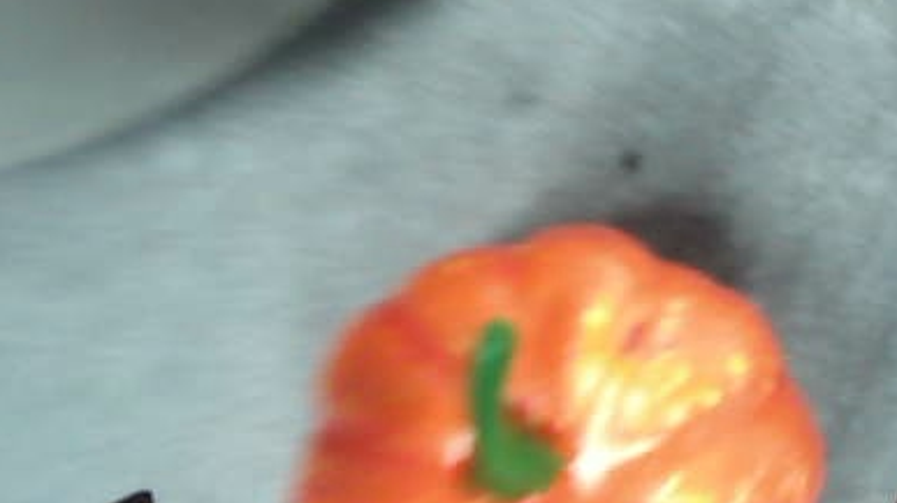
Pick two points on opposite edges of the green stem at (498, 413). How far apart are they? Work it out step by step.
Physical size ≈ 2.2 cm
Edges: (475, 349), (528, 495)
Size in the image = √((528 - 475)² + (495 - 349)²) = 155 px
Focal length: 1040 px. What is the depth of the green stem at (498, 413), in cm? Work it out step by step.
Distance = focal length · physical size / size in the image = 1040 · 2.2 / 155 = 14.8 cm
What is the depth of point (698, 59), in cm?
20.0
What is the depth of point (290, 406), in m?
0.204
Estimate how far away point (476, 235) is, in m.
0.202
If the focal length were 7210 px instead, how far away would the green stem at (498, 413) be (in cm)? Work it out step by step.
Distance = focal length · physical size / size in the image = 7210 · 2.2 / 155 = 102.3 cm
